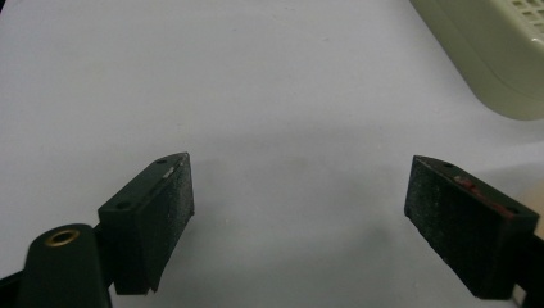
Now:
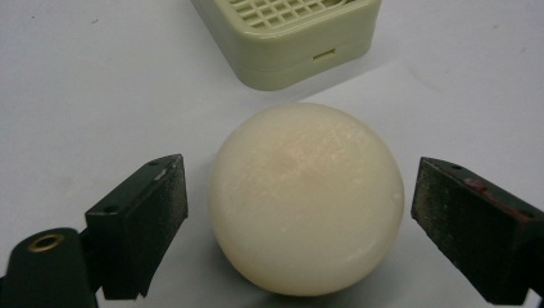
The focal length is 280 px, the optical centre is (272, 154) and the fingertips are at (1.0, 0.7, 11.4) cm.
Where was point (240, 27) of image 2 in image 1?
[528, 32]
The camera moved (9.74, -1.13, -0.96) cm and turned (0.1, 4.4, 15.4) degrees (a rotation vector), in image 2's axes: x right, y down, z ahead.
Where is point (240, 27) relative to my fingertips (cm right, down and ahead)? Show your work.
In image 1: (528, 32)
Lens distortion: small
Without the rotation = (528, 32) rotated by (-0.1, -4.4, -15.4) degrees = (453, -17)
Shift in x = 453 - 240 = 213 px
Pixels from centre = 453 - 272 = 181 px
Depth = (focal length * move right - pixels from centre * move ahead) / shift = (280 * 9.74 - 181 * (-0.96)) / 213 = (2727.2 - (-173.76)) / 213 = 2900.96 / 213 = 13.6 cm
Right of the camera = (x - centre x) * depth / focal length = (240 - 272) * 13.6 / 280 = -1.6 cm
Down from the camera = (y - centre y) * depth / focal length = (27 - 154) * 13.6 / 280 = -6.2 cm
Offset = (right, down, depth) - fingertips = (-1.6, -6.2, 13.6) - (1.0, 0.7, 11.4) = (-2.6, -6.9, 2.2) cm
Would the fingertips close on that exact spot? no
